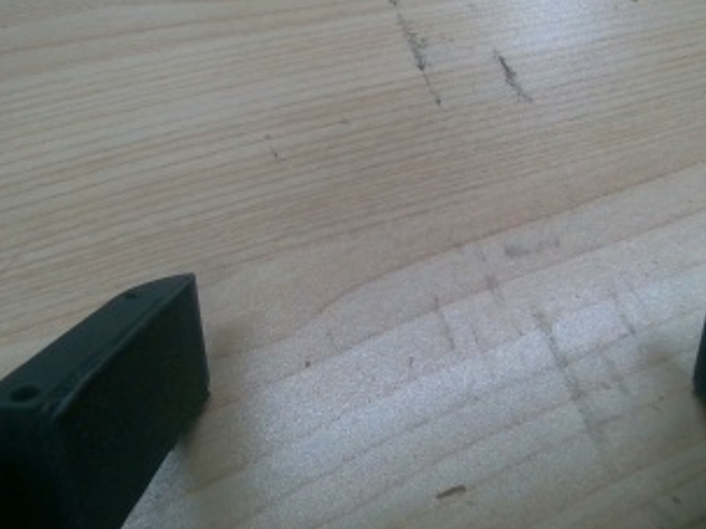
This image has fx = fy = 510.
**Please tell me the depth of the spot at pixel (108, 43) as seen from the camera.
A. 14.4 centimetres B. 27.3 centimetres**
A

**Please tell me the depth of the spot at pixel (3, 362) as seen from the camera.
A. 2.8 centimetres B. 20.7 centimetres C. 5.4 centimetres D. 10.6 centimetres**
D

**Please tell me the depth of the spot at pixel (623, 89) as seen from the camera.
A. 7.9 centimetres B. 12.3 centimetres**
B

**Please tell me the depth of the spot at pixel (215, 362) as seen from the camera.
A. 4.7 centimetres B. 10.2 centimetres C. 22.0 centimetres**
B

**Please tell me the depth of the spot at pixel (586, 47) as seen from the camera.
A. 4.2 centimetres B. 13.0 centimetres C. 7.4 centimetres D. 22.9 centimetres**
B

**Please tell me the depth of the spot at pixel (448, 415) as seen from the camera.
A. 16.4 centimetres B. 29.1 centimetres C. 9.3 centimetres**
C

